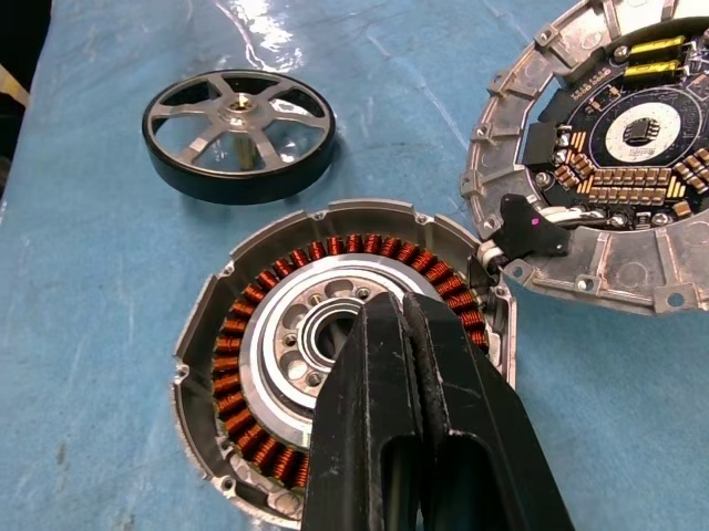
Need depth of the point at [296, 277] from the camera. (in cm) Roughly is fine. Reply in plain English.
In camera coordinates, the point at [296, 277] has a depth of 14 centimeters.
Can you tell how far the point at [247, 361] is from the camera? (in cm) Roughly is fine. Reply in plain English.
The point at [247, 361] is at a depth of 13 centimeters.
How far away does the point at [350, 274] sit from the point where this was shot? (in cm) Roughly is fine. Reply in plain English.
The point at [350, 274] is at a depth of 13 centimeters.
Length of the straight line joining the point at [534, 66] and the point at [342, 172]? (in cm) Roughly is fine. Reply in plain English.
Measured point to point, the point at [534, 66] and the point at [342, 172] are 9 centimeters apart.
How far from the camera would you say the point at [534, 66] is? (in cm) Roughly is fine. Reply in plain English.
The z-distance from the camera to the point at [534, 66] is 13 centimeters.
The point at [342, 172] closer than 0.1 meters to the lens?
Nope
